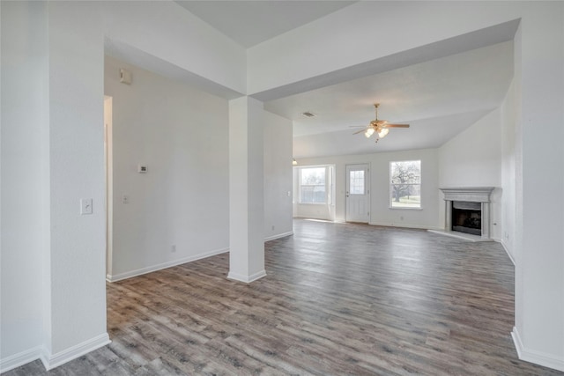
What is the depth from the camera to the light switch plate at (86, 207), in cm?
200.8
